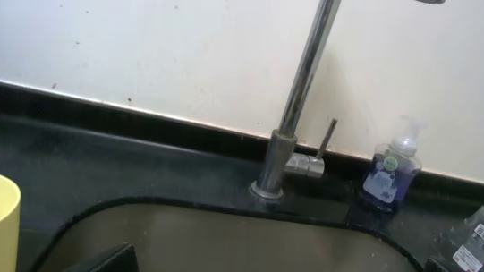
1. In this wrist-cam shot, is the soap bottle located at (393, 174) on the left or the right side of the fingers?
Right
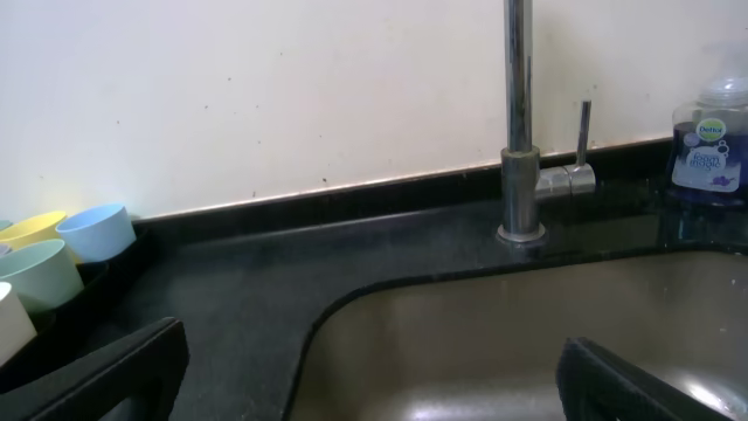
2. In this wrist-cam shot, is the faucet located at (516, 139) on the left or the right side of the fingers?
Right
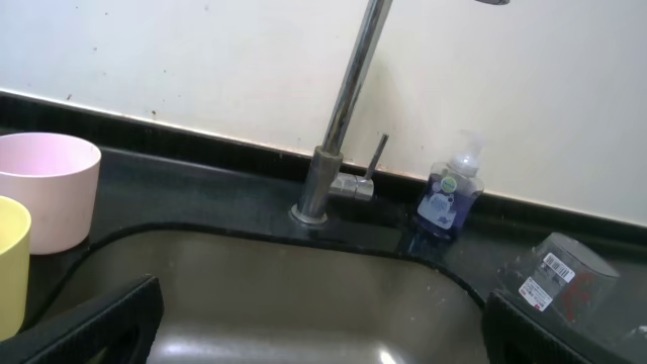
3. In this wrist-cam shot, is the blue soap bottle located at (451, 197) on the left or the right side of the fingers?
Right
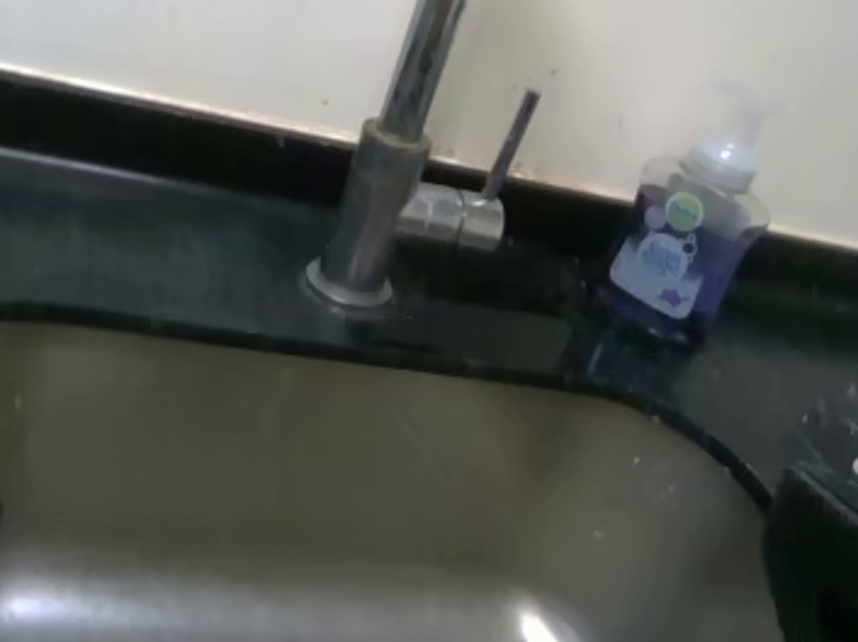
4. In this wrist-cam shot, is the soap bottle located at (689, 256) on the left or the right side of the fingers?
Right
